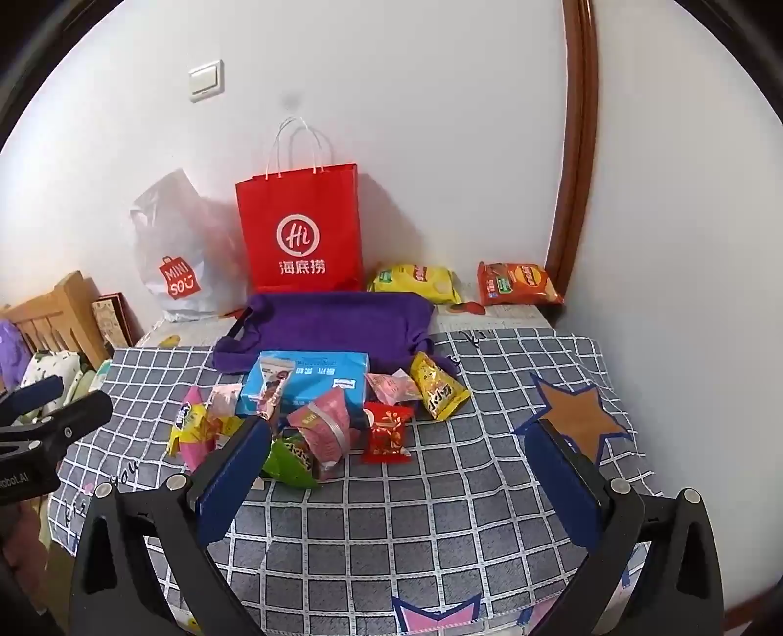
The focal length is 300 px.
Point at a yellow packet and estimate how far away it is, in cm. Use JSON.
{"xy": [444, 394], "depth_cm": 37.1}
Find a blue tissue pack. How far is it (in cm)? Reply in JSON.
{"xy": [319, 372], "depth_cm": 35.7}
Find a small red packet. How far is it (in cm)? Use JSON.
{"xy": [387, 420], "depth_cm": 32.2}
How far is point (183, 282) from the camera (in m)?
0.505
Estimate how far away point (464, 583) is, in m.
0.204
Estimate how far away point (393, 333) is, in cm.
52.0
